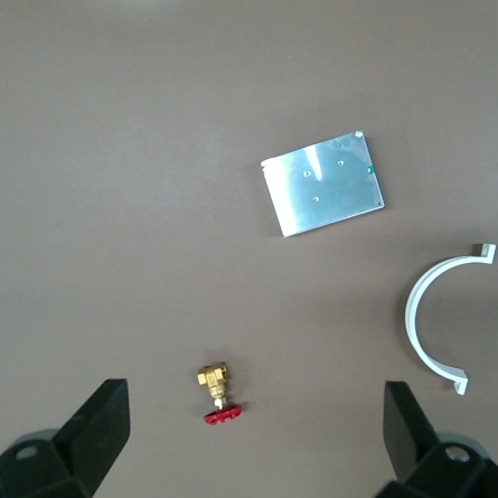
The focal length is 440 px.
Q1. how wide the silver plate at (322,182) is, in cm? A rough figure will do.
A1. 13 centimetres

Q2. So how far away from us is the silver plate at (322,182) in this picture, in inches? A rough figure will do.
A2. 21 inches

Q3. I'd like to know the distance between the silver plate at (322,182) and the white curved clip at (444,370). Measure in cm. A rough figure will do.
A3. 29 centimetres

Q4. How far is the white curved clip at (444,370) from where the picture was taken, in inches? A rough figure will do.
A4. 22 inches

